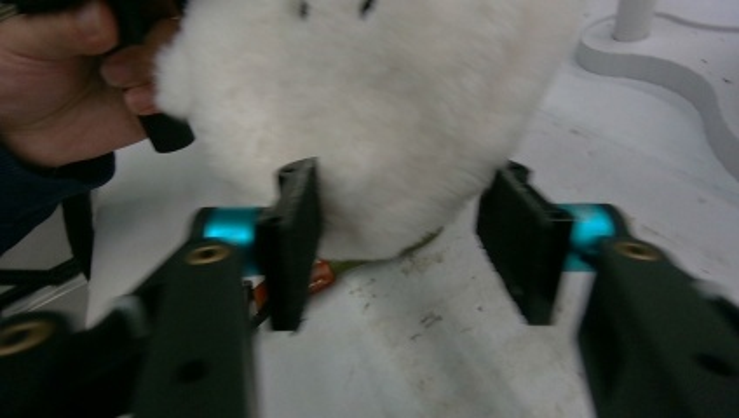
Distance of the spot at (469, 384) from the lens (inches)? The depth of the spot at (469, 384) is 5.5in.
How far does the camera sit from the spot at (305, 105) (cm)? From the lens, the spot at (305, 105) is about 12.9cm away.
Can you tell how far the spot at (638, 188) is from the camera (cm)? The camera sees the spot at (638, 188) at a depth of 17.4cm.
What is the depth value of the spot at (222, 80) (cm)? The spot at (222, 80) appears at a camera distance of 13.7cm.
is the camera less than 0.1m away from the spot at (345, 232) no
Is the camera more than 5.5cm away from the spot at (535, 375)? yes
